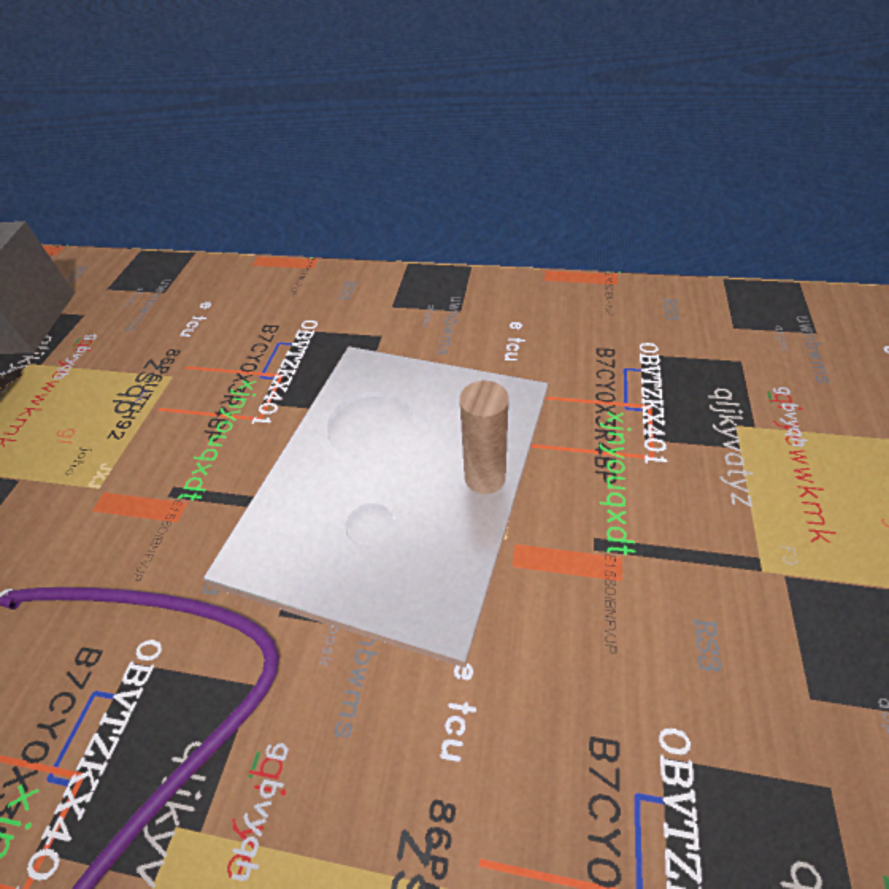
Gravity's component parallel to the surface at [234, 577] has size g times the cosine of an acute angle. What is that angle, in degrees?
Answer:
89°.
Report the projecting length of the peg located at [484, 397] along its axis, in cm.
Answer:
5.6 centimetres.
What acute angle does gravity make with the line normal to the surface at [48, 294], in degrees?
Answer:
90°.
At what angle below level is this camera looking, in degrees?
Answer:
51°.
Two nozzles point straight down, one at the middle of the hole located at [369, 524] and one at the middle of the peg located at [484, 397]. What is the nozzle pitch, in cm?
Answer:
5.9 centimetres.
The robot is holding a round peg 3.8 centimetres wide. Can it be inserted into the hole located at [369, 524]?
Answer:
No.
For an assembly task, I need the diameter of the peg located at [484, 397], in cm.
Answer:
2.0 centimetres.
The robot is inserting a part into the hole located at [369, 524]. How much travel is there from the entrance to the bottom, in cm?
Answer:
0.3 centimetres.
